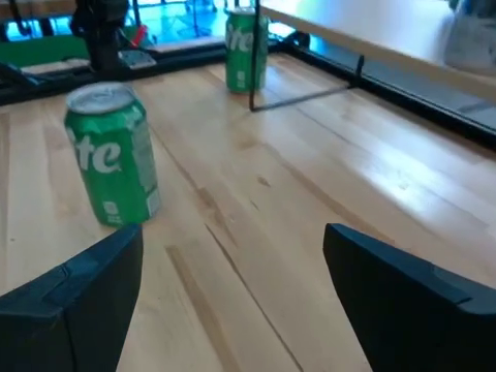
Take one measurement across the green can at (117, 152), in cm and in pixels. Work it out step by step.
Physical size ≈ 5.9 cm
Opposite edges: (78, 160), (151, 147)
Apparent size = √((151 − 78)² + (160 − 147)²) = 74 px
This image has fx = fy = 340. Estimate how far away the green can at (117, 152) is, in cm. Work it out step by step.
Depth = focal length × physical size / apparent size = 340 × 5.9 / 74 = 27.1 cm
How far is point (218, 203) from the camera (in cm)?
34.4
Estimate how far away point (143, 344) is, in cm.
23.2
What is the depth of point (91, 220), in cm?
32.9
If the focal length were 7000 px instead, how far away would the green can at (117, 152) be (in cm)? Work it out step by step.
Depth = focal length × physical size / apparent size = 7000 × 5.9 / 74 = 558.1 cm
